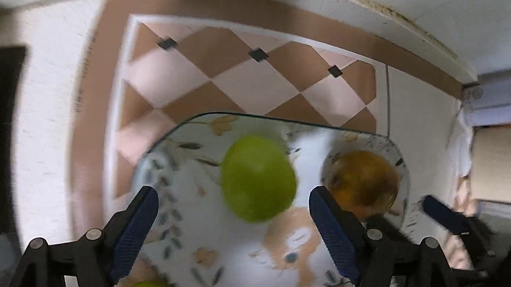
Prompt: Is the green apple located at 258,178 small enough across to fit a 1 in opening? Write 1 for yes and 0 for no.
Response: 0

